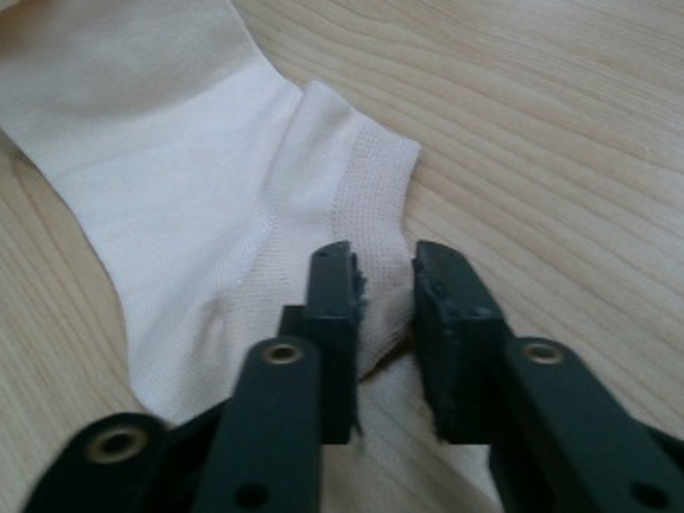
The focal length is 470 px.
- range delta the spot at pixel (616,120) minus the spot at pixel (234,396): 3.2 in
- the flat sock at (184,169) distance from viewpoint: 5.2 in
- range to the spot at pixel (251,48): 6.4 in
